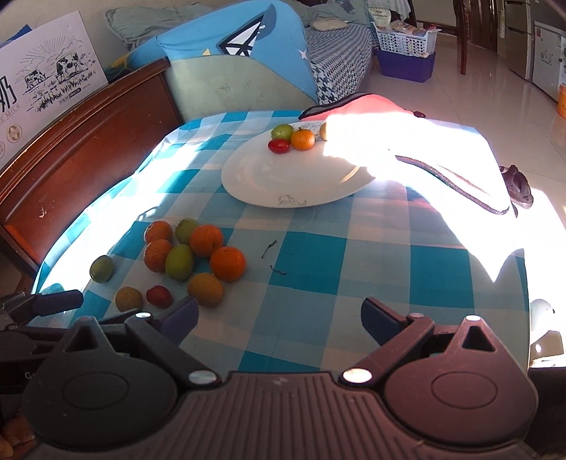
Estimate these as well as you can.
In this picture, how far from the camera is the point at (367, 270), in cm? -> 20.2 cm
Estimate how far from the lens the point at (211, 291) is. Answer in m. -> 0.198 m
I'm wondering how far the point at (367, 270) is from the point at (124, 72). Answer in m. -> 0.693 m
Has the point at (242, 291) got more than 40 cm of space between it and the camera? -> no
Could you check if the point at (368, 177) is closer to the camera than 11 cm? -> no
